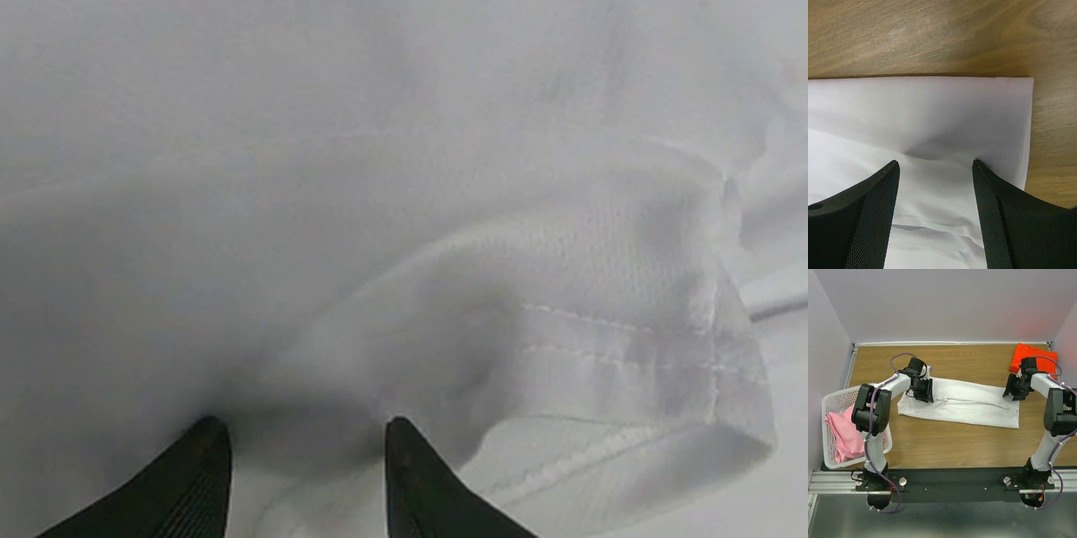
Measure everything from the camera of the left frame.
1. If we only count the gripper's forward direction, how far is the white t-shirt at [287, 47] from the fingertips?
0.03 metres in the pointing direction.
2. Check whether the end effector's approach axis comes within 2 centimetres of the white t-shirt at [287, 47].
no
